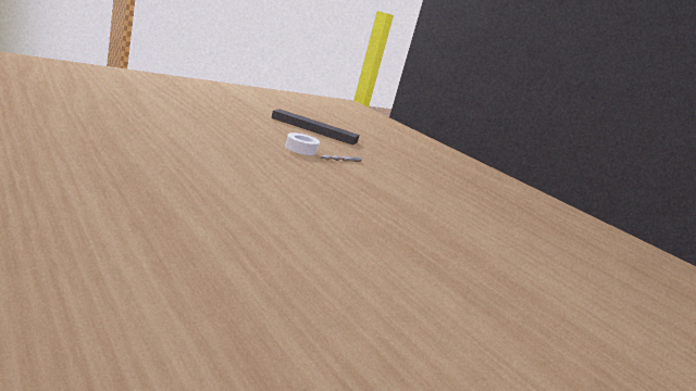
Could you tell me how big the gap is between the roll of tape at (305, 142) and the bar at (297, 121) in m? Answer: approx. 0.11 metres
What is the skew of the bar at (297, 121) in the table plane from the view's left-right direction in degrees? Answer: approx. 17°
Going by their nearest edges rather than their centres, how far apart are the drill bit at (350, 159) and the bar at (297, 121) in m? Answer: approx. 0.10 metres
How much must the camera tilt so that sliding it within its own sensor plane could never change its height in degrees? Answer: approx. 71°
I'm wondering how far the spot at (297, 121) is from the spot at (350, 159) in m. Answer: approx. 0.18 metres
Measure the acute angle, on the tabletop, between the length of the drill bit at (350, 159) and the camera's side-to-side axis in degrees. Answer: approx. 34°
